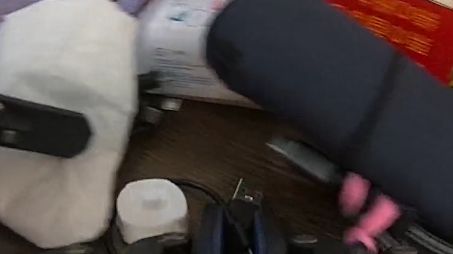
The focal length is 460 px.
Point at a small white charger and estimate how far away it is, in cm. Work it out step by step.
Position in the image: (152, 210)
Opposite edges: (115, 213), (188, 207)
Size in the image = sqrt((188 - 115)^2 + (213 - 207)^2) = 73 px
Physical size ≈ 2.6 cm
Distance = focal length * physical size / size in the image = 460 * 2.6 / 73 = 16.4 cm
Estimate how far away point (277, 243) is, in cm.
10.3
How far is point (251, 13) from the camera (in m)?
0.173
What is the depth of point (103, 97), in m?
0.178
